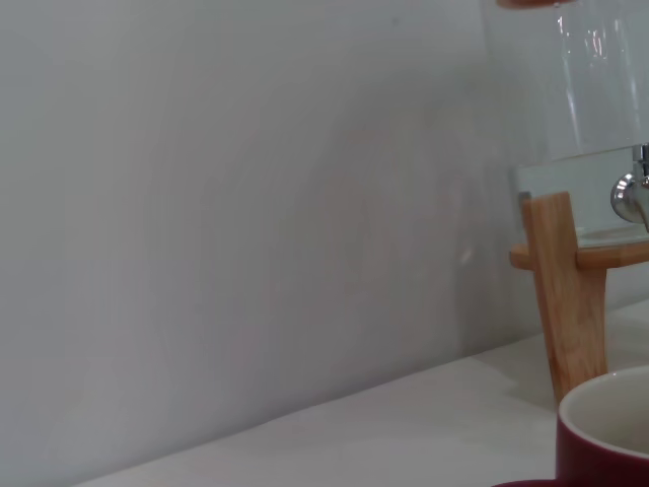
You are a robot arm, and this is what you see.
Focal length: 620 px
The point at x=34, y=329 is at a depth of 42.7 cm.
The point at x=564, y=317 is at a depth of 38.9 cm.
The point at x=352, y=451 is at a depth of 40.0 cm.
